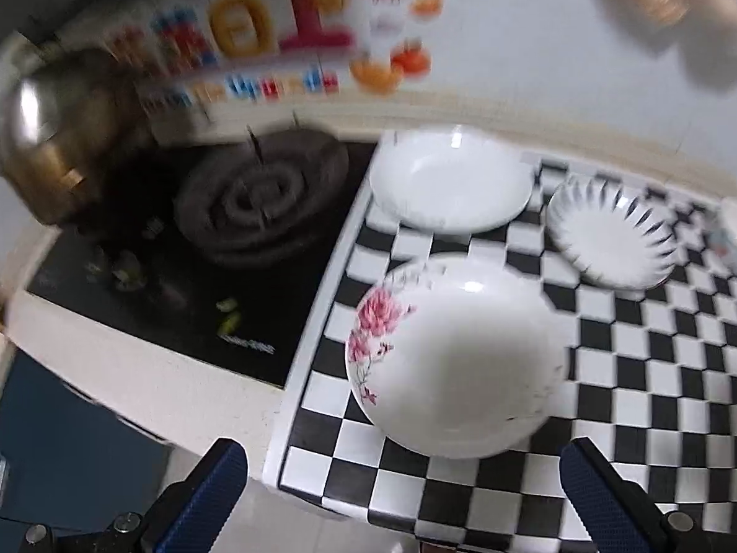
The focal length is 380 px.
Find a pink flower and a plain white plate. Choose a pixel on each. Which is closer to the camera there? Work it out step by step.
Pink flower: pixel (380, 312), depth ~ 35.1 cm
Plain white plate: pixel (450, 181), depth ~ 44.8 cm
Compare the depths: 35.1 < 44.8
Closer to the camera: pink flower
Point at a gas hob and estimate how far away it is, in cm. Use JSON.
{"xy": [258, 206], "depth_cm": 42.1}
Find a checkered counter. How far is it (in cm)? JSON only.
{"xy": [648, 454], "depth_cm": 28.1}
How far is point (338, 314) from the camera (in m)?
0.368
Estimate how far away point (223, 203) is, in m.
0.433
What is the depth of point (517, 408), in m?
0.312
